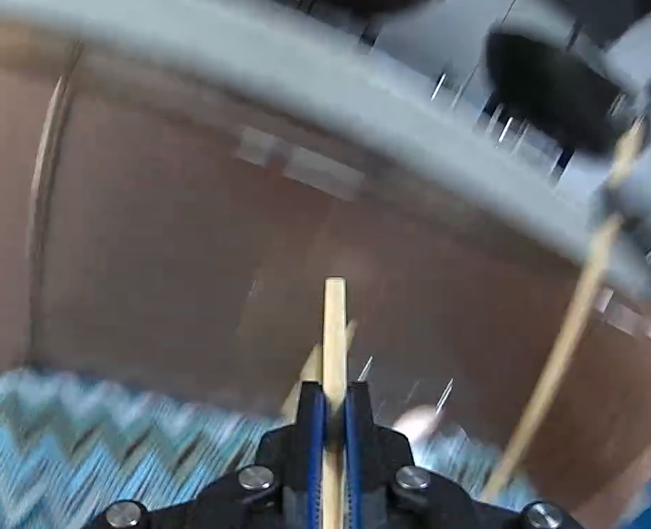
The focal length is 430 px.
<question>Distance of the teal zigzag cloth located at <61, 460> relative to the pale wooden chopstick located at <333, 327>? Answer in a sentence.</question>
<answer>The real-world distance between the pale wooden chopstick located at <333, 327> and the teal zigzag cloth located at <61, 460> is approximately 285 millimetres.</answer>
<question>What's the distance from my viewpoint to the teal zigzag cloth located at <61, 460>? Answer in a sentence.</question>
<answer>The teal zigzag cloth located at <61, 460> sits 267 millimetres from the camera.</answer>
<question>Depth ordering question: the spot at pixel <165, 235> in front of the spot at pixel <409, 349> relative to the camera?</question>
<answer>Yes</answer>
<question>The pale wooden chopstick located at <333, 327> is how far from the camera? Answer in a sentence.</question>
<answer>The photo places the pale wooden chopstick located at <333, 327> at a depth of 134 millimetres.</answer>
